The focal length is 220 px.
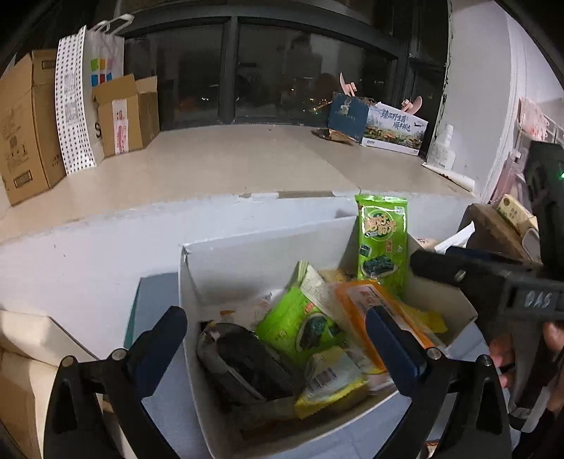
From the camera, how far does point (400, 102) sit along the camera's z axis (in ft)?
2.309

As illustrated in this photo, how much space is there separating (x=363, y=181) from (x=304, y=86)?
0.563 meters

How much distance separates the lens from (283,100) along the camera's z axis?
2.234 feet

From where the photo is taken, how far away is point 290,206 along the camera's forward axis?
312 mm

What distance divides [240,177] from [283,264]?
0.153m

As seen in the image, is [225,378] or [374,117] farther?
[374,117]

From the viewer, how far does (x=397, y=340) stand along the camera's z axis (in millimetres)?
75

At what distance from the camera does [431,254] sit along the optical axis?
112 mm

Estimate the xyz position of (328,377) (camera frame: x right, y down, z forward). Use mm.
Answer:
(41, 108, 150)

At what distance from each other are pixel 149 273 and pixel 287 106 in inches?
28.79

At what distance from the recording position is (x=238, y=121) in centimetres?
68.9

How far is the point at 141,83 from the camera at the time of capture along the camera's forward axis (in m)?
0.459

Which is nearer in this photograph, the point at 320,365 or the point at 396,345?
the point at 396,345

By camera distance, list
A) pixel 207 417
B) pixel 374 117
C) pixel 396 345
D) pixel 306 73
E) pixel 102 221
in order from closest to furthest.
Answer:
pixel 396 345
pixel 207 417
pixel 102 221
pixel 374 117
pixel 306 73

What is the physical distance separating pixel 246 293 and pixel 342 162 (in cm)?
33.9

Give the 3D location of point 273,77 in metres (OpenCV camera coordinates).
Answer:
(-0.017, -0.604, 0.611)

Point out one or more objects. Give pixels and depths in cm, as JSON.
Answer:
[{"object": "white box", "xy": [267, 247], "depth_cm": 25.6}, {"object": "dark snack bag", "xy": [243, 363], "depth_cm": 14.0}]

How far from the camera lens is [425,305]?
0.239 m
